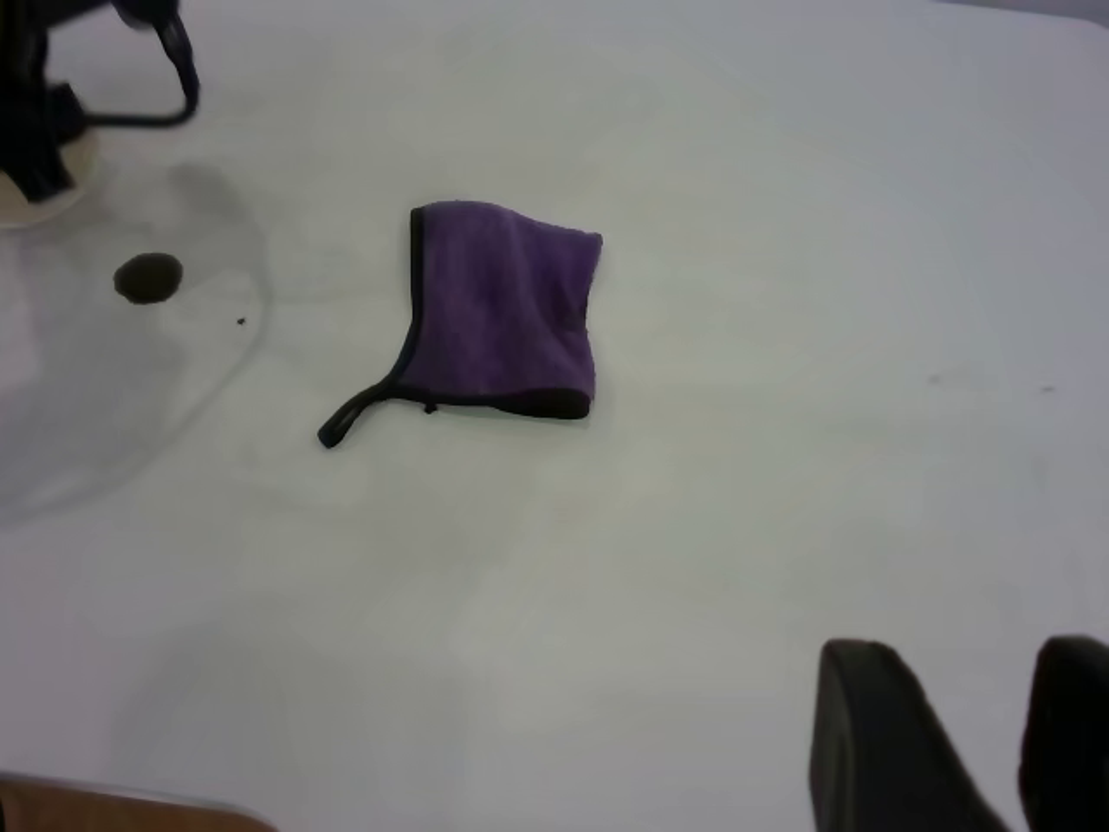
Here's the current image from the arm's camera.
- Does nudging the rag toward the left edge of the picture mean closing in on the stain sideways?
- Yes.
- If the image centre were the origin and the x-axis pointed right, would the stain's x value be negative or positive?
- Negative.
